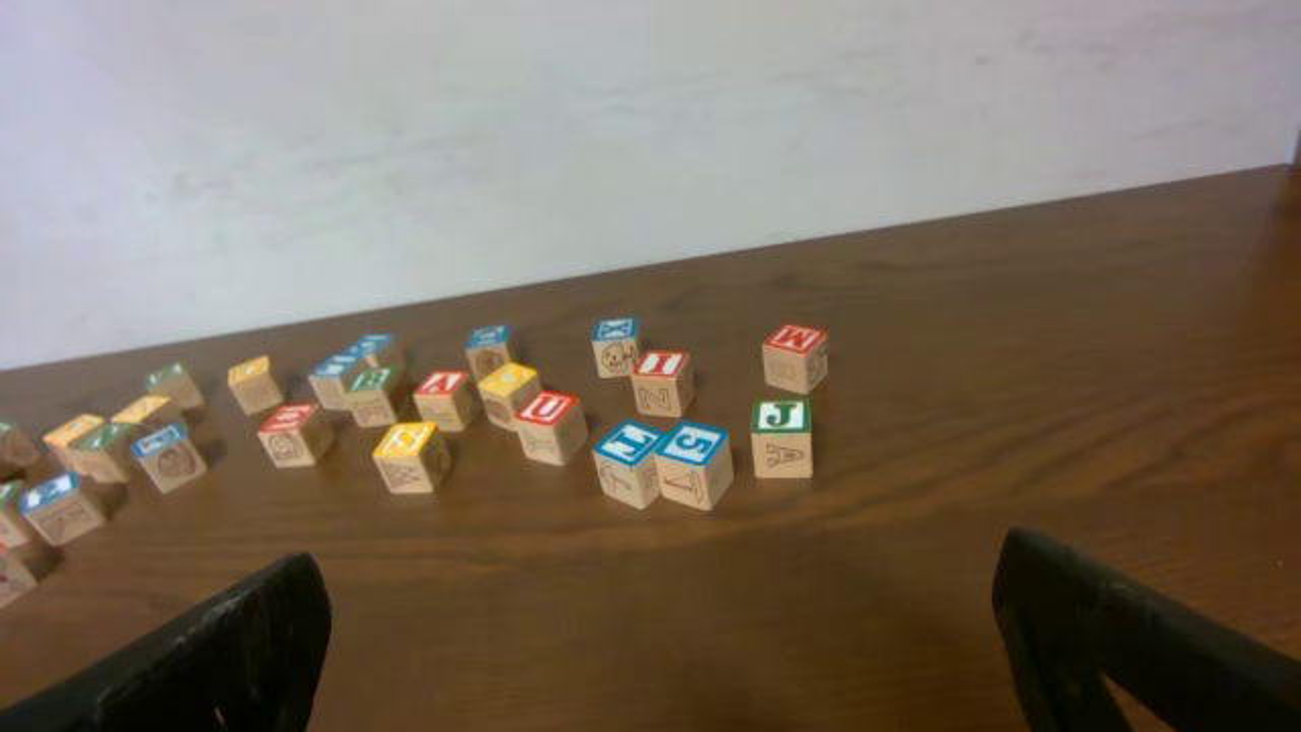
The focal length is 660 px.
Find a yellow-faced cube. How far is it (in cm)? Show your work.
Location: (413, 458)
Edges: (375, 461), (448, 455)
Span in the image = sqrt((448 - 375)**2 + (461 - 455)**2) = 73 px
Real span ~ 4.1 cm
Distance = focal length * real span / span in the image = 660 * 4.1 / 73 = 37.1 cm
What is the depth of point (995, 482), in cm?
32.1
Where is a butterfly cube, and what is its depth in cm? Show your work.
Location: (625, 448)
Edges: (624, 500), (630, 421)
Span in the image = sqrt((630 - 624)**2 + (500 - 421)**2) = 79 px
Real span ~ 4.2 cm
Distance = focal length * real span / span in the image = 660 * 4.2 / 79 = 35.1 cm
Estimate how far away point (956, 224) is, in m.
0.583
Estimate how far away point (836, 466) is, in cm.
35.1
